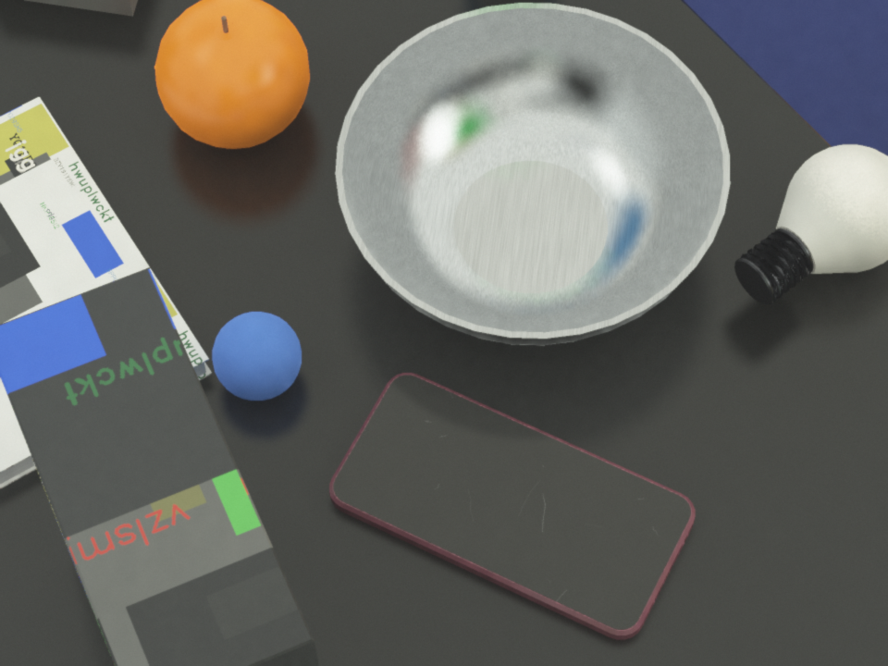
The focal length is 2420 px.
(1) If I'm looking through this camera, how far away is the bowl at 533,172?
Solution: approx. 113.9 centimeters
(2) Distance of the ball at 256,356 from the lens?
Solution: approx. 105.8 centimeters
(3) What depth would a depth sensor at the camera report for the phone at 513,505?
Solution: approx. 105.5 centimeters
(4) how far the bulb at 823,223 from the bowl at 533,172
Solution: approx. 14.5 centimeters
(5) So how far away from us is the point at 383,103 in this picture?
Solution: approx. 111.2 centimeters
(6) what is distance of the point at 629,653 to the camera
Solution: approx. 103.1 centimeters
